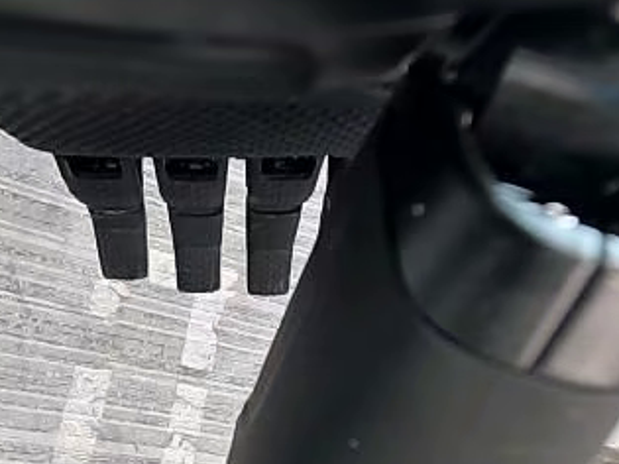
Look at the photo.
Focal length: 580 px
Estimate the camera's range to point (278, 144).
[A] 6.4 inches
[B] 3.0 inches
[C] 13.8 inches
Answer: B
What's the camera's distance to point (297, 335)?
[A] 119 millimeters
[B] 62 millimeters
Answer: B
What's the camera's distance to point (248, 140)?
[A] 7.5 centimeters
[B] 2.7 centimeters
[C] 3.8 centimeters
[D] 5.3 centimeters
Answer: A
